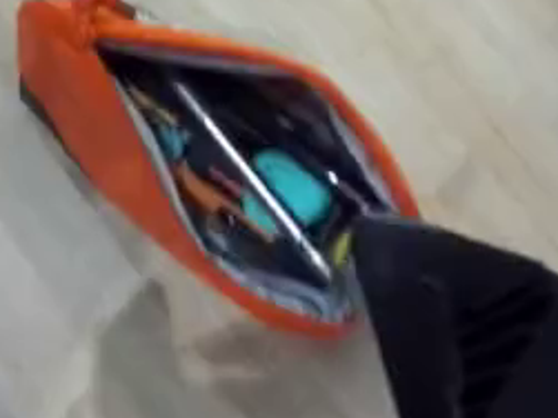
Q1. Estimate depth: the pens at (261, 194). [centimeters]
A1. 40.2 centimeters

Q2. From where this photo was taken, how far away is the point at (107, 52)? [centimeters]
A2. 36.6 centimeters

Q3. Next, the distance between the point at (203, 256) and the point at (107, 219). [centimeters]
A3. 11.0 centimeters

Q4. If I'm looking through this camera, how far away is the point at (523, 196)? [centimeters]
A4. 45.5 centimeters

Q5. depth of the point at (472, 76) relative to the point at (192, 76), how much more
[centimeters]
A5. 6.6 centimeters

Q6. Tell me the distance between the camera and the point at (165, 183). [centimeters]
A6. 34.7 centimeters

